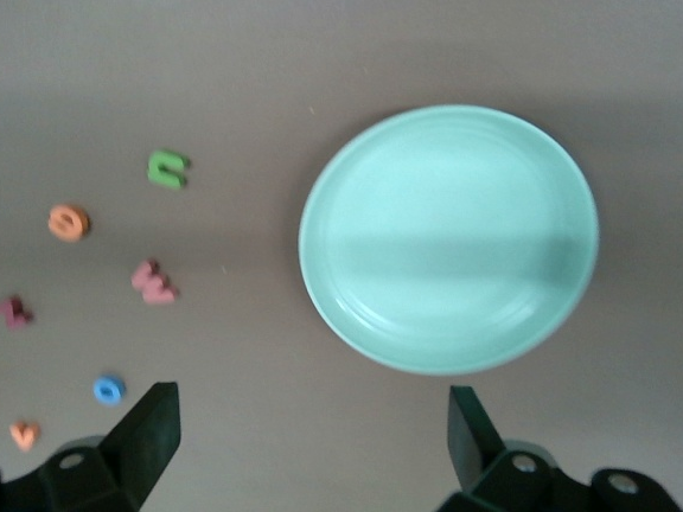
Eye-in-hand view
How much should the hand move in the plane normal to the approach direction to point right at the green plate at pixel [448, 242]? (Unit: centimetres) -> right by 8.5 centimetres, up by 3.1 centimetres
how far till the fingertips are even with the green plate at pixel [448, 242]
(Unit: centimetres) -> 16.9 centimetres
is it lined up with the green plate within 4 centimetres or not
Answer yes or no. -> no
